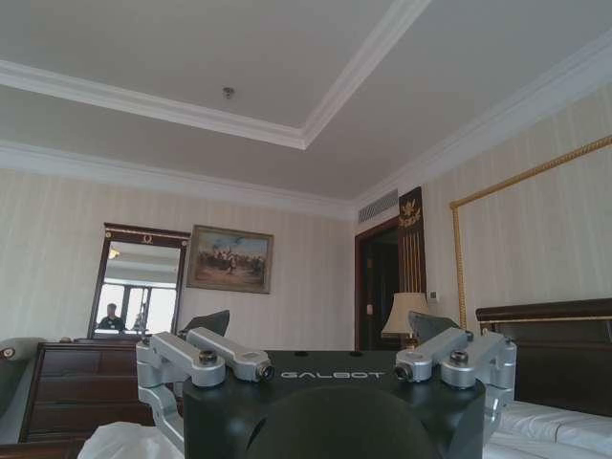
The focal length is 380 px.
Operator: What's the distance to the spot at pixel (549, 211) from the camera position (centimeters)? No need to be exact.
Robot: Somewhere near 210 centimeters.
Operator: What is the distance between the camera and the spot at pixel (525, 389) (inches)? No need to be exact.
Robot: I'd estimate 81 inches.
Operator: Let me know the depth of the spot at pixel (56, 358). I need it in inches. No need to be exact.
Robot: Around 101 inches.
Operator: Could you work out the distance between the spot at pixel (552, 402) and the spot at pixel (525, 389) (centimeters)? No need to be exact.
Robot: Roughly 15 centimeters.
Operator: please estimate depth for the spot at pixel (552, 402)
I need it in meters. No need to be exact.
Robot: Depth: 1.92 meters.
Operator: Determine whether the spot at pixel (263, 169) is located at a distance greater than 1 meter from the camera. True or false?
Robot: true
